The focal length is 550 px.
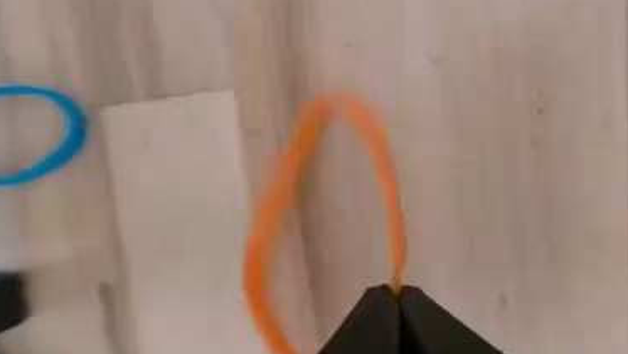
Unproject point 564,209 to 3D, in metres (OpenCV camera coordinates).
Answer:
(0.059, 0.008, 0.125)

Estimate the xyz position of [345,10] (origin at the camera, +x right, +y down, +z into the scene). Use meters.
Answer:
(0.008, -0.041, 0.138)

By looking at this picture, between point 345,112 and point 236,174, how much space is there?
36mm

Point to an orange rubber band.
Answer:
(317, 233)

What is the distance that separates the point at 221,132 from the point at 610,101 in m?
0.097

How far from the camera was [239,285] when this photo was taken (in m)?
0.156

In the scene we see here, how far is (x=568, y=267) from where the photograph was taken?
0.126m

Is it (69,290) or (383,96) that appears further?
(69,290)

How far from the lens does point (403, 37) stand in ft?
0.438

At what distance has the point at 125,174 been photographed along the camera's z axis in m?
0.165

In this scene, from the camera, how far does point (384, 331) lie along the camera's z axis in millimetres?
82

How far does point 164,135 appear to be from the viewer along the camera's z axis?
159 millimetres

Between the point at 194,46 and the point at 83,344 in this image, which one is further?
the point at 83,344

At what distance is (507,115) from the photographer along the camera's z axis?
5.01 inches

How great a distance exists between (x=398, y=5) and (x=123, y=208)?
0.322 ft

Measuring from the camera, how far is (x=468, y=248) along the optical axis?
0.437 feet

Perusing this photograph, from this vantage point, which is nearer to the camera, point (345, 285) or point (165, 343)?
point (345, 285)

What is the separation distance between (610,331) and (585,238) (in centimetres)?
2.4
